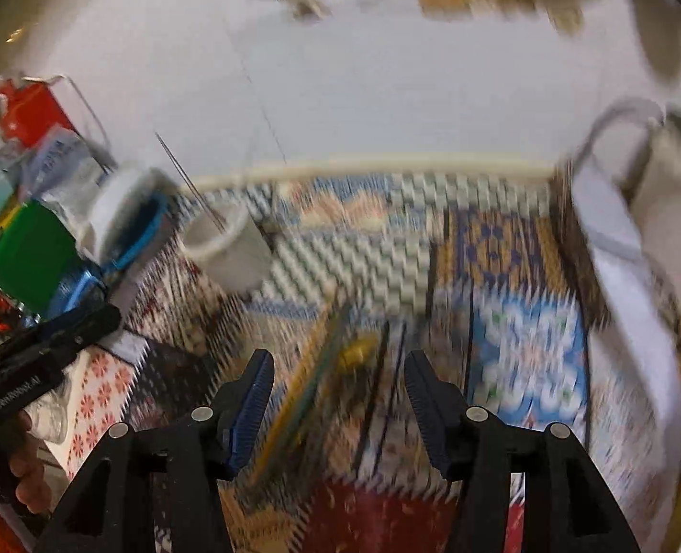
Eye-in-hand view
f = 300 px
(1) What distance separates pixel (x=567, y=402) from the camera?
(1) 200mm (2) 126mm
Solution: (1)
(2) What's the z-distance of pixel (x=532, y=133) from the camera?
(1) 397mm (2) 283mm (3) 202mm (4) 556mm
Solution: (2)
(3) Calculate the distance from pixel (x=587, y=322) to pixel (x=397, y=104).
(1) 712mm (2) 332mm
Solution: (2)
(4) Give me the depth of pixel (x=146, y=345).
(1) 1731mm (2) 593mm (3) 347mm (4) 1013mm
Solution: (3)
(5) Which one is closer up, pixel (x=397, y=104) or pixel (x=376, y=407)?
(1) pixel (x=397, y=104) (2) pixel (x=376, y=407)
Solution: (2)
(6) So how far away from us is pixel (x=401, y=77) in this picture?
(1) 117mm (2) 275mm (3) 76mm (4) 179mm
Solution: (2)
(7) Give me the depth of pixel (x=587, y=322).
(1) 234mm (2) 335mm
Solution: (1)
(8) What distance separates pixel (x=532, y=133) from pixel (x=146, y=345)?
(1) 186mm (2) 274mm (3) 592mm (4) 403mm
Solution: (3)
